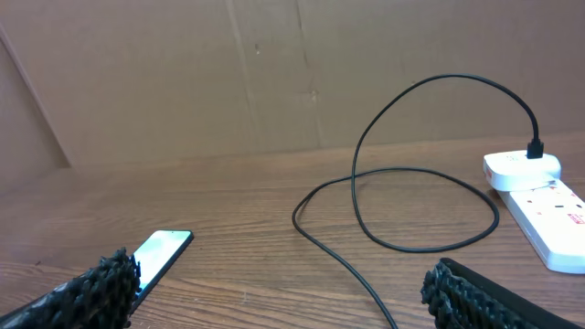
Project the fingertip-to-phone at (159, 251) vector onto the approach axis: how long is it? 26.0 cm.
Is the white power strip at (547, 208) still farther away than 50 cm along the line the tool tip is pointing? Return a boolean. False
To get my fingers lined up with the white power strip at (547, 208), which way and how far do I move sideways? Right by 27.6 cm.
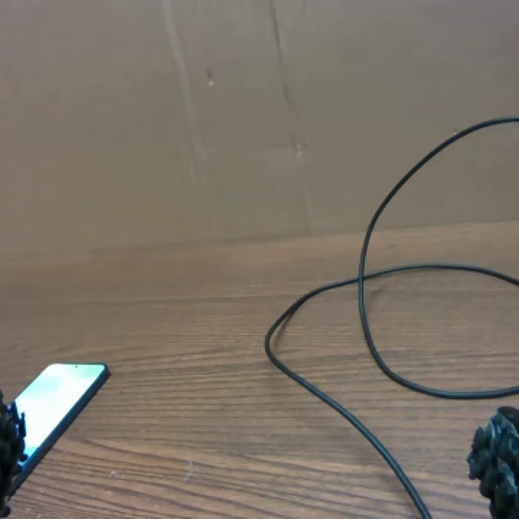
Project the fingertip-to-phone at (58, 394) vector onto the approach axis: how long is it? 26.2 cm.
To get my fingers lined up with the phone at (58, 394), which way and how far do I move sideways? Left by 18.7 cm.
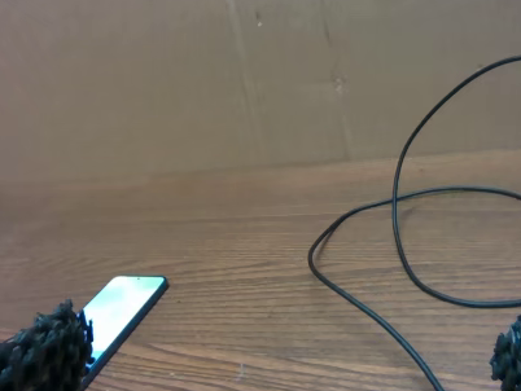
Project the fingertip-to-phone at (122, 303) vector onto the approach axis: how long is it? 26.2 cm.
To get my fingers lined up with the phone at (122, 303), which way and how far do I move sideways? Left by 18.7 cm.
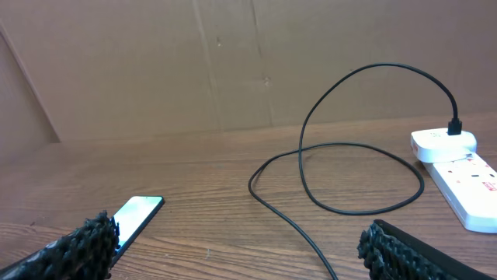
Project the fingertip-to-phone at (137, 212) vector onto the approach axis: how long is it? 26.2 cm.
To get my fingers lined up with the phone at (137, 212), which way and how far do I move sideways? Left by 18.7 cm.
